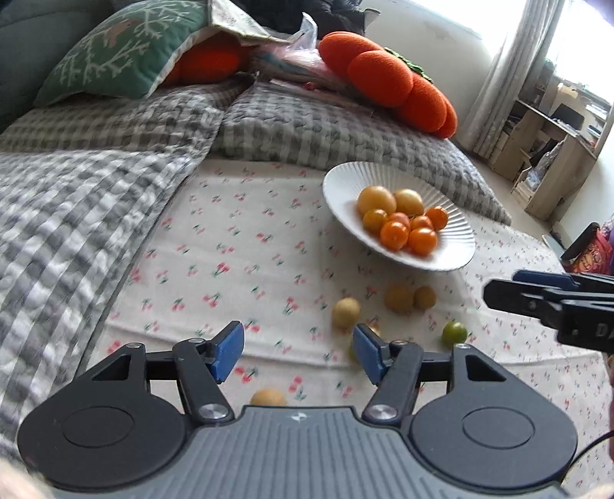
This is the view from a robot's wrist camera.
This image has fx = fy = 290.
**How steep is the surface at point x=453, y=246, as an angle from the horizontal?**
30°

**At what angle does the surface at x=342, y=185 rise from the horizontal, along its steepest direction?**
30°

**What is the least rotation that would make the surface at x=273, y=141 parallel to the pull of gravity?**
20°

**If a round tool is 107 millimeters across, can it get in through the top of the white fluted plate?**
Yes

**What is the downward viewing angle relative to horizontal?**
44°

